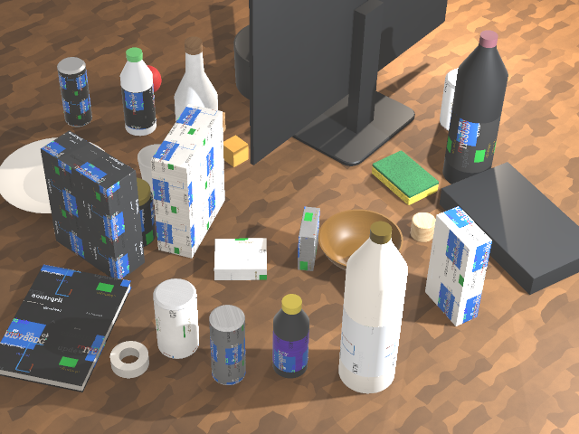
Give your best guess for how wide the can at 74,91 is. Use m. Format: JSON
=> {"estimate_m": 0.05}
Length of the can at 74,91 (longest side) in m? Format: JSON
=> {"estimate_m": 0.14}
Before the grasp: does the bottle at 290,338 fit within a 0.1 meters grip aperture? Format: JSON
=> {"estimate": true}
